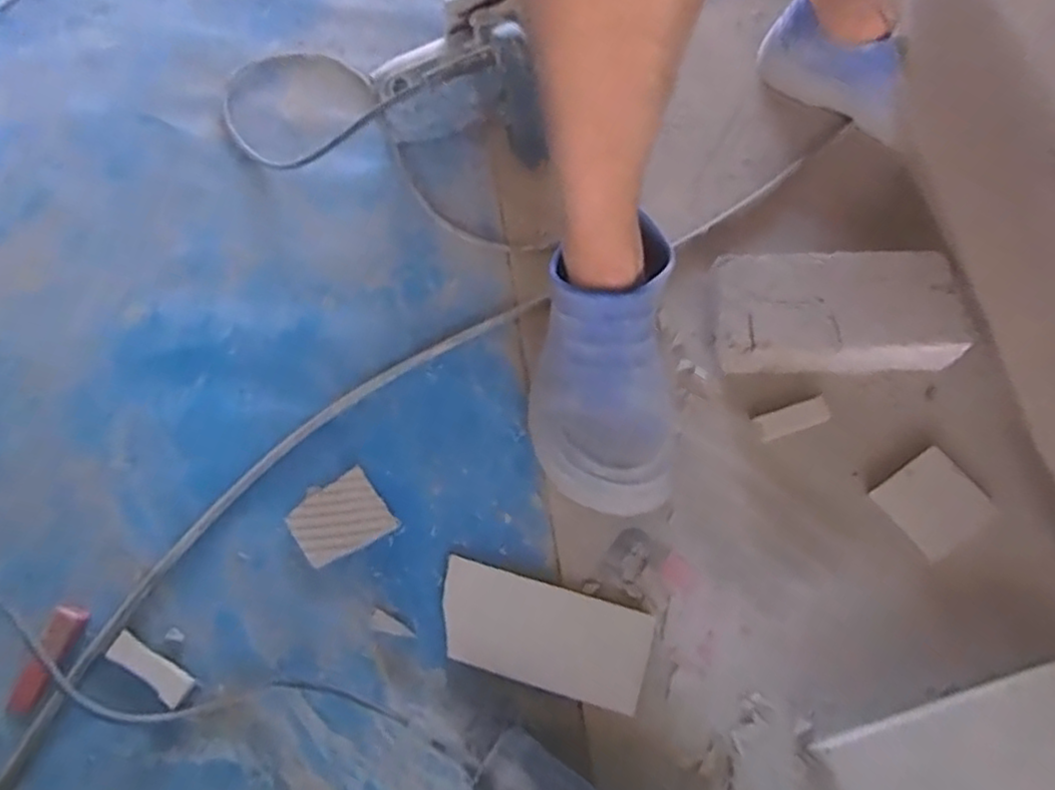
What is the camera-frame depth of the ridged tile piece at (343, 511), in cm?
55.1
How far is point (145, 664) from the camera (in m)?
0.500
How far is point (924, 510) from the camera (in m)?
0.535
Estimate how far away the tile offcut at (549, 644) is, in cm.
50.3
